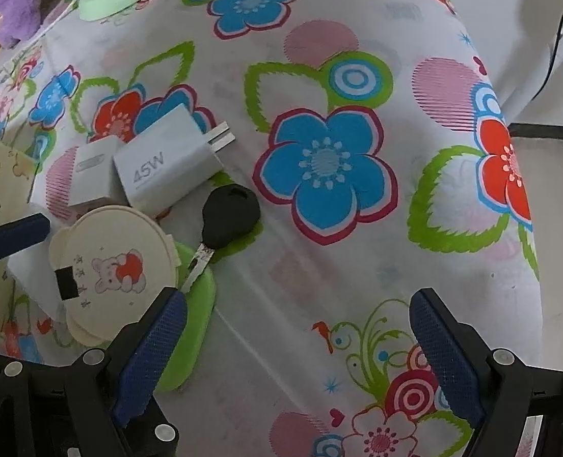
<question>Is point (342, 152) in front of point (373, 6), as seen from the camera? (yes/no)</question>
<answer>yes</answer>
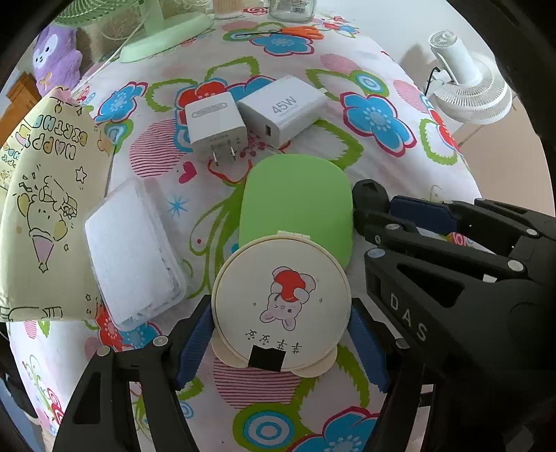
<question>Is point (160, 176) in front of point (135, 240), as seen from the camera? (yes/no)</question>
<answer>no</answer>
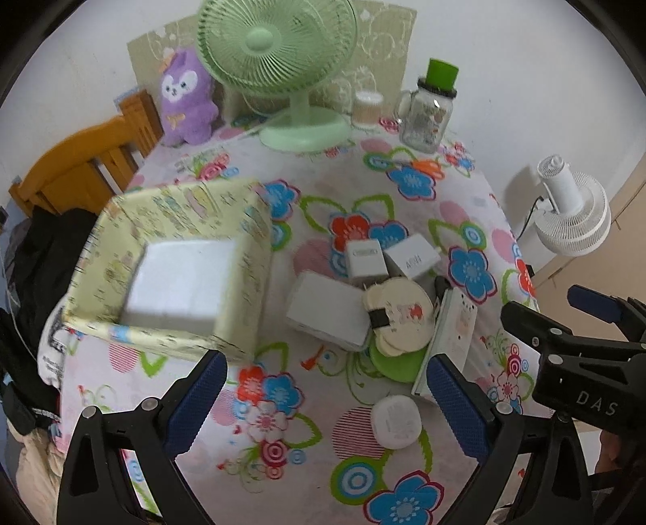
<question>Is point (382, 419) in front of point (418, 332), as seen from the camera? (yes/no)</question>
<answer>yes</answer>
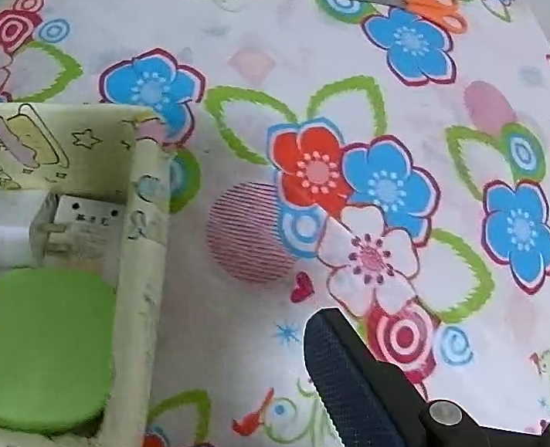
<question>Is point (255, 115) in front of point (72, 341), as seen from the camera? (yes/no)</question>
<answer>no</answer>
